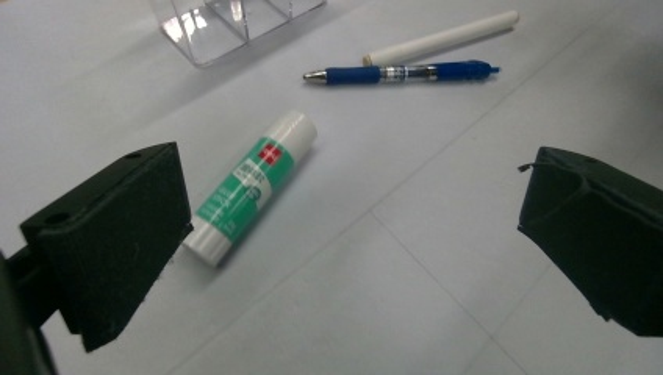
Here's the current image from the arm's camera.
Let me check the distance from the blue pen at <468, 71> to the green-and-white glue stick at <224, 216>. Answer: ~8.0 in
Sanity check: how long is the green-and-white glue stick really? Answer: ~3.8 in
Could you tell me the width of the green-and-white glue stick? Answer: ~0.9 in
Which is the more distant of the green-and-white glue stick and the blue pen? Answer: the blue pen
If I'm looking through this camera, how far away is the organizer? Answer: ~10.3 in
